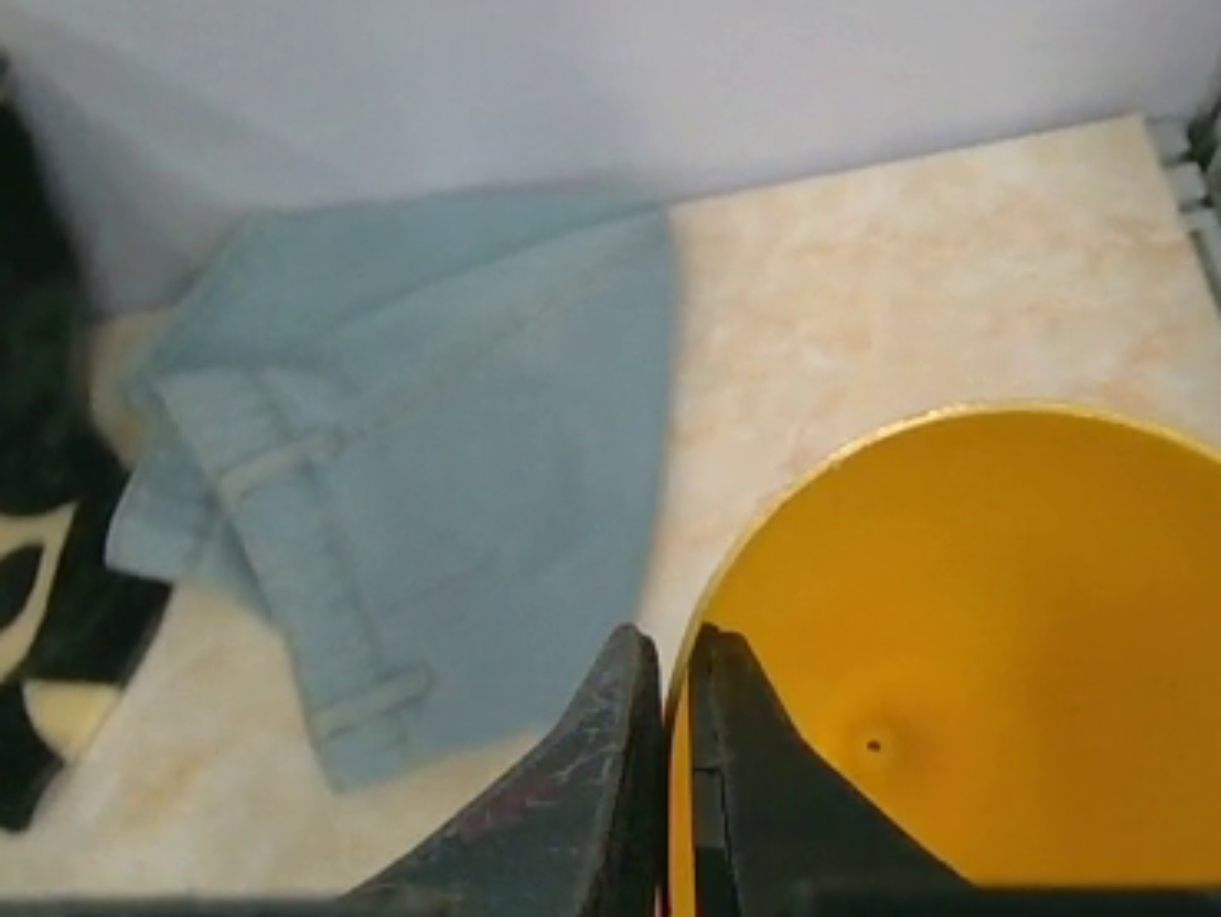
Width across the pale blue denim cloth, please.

246 mm

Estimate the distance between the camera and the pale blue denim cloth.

615 mm

